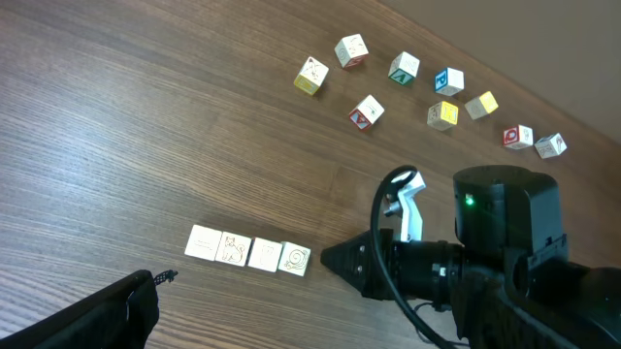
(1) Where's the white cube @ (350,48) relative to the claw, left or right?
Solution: Easy: right.
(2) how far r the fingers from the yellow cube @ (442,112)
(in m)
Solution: Around 0.423 m to the yellow cube @ (442,112).
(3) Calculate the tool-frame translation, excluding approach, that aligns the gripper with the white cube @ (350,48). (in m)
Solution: The sideways and vertical offset from the gripper's axis to the white cube @ (350,48) is 0.052 m right and 0.039 m up.
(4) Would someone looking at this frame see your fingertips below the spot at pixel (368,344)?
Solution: No.
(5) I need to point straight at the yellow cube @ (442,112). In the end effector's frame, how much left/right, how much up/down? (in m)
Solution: Move the gripper 0.189 m right and 0.046 m down.
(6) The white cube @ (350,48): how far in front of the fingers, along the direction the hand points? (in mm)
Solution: About 378 mm along the axis.
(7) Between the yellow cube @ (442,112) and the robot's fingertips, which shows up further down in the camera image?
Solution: In the camera image, the robot's fingertips appear further down.
